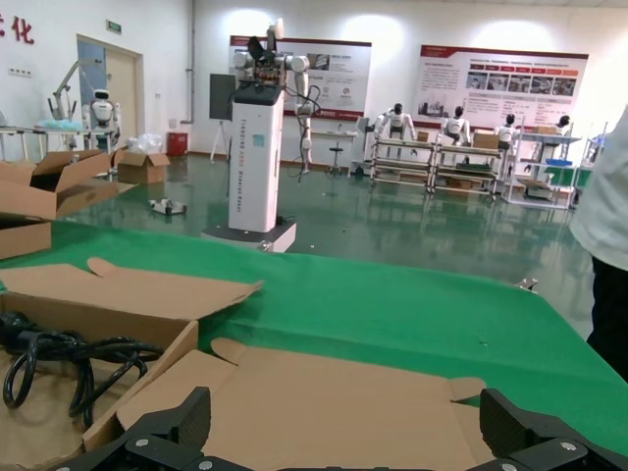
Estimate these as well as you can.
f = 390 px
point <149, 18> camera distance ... 636.8 cm
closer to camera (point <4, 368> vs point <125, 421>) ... point <125, 421>
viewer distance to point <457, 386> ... 43.0 cm
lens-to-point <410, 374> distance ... 44.4 cm
